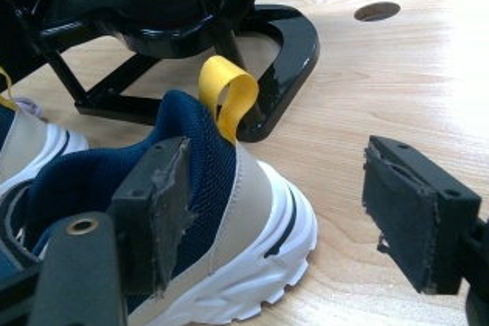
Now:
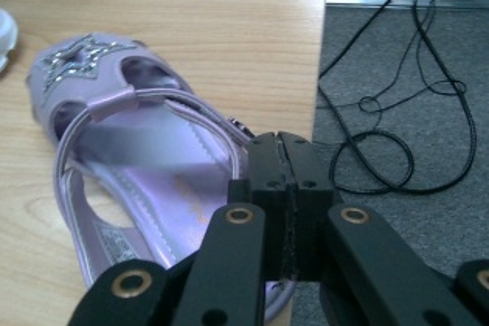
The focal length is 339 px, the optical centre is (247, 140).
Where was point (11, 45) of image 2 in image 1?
[313, 245]
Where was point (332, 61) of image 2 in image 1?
out of view
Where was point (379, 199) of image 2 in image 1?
out of view
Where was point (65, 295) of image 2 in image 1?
out of view
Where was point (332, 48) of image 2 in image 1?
out of view
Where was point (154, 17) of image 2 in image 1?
out of view
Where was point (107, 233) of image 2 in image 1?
out of view
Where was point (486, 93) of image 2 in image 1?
out of view
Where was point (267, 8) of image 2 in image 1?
out of view
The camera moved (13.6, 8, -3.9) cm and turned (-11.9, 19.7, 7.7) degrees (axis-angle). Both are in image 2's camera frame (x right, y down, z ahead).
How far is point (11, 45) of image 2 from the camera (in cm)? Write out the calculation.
Same point in image 1: (313, 245)
Lens distortion: small
Corrected for the turn = (313, 245) rotated by (11.9, -19.7, -7.7) degrees = (203, 169)
Parallax in x = 203 - 11 = 192 px
Pixels from centre = 203 - 247 = -44 px
Depth = (focal length * move right - pixels from centre * move ahead) / parallax = (339 * 13.6 - (-44) * (-3.9)) / 192 = (4610.4 - 171.6) / 192 = 4438.8 / 192 = 23.1 cm
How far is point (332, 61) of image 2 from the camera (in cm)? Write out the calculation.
Same point in image 1: out of view, so can't triangulate
Depth by eye ≈ 105.9 cm
